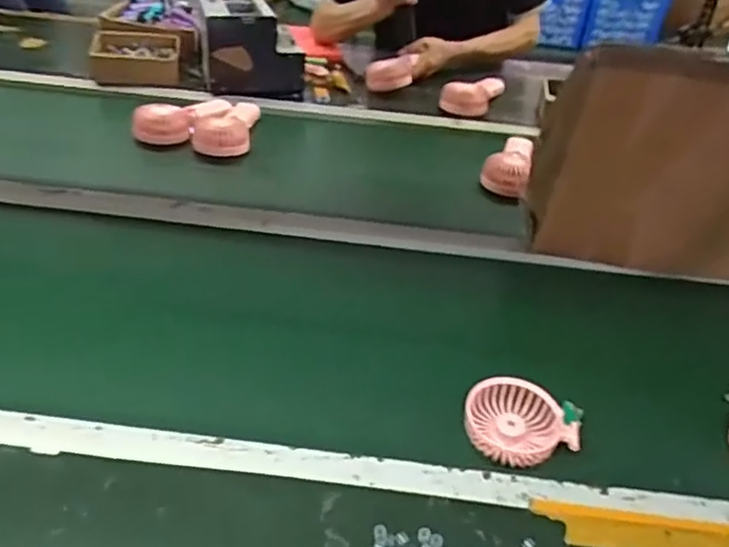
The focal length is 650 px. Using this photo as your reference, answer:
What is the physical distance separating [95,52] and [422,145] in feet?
1.991

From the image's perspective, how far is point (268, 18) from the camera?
3.469 ft

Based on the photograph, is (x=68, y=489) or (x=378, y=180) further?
(x=378, y=180)

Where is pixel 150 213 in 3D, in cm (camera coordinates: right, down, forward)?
(-27.7, -7.7, 84.2)

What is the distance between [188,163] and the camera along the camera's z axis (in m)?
1.035

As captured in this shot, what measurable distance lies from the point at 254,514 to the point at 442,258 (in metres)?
0.486

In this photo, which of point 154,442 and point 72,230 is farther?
point 72,230

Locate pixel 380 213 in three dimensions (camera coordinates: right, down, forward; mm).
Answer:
(26, -97, 1063)

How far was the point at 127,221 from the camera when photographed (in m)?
0.838

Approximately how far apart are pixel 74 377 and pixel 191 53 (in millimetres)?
671

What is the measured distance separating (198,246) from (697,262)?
64.5 centimetres

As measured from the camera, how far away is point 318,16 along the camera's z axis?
49.30 inches

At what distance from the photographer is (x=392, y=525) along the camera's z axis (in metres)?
0.516

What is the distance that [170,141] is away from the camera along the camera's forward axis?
39.21 inches

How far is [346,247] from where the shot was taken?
34.79 inches

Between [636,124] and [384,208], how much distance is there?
0.479 meters

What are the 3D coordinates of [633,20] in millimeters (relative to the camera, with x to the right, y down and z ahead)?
(983, -924, 2378)

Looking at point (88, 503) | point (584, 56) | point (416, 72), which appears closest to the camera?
point (88, 503)

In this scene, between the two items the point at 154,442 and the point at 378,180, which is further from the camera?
the point at 378,180

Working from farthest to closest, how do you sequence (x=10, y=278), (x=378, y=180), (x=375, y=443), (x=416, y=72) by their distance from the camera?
(x=416, y=72), (x=378, y=180), (x=375, y=443), (x=10, y=278)

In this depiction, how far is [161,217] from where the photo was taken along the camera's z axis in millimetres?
843

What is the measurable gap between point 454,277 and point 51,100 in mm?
783

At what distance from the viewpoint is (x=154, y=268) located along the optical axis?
0.839 meters
